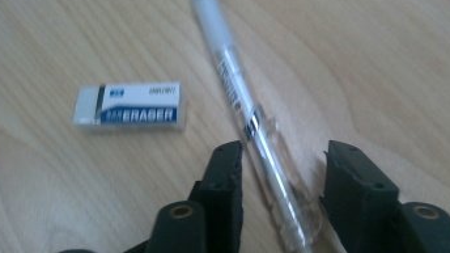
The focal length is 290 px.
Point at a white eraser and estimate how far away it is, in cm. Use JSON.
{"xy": [121, 105], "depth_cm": 11.4}
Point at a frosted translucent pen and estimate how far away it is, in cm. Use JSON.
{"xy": [296, 210], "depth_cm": 10.9}
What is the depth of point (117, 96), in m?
0.115
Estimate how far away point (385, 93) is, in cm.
12.6
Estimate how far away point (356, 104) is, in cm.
12.4
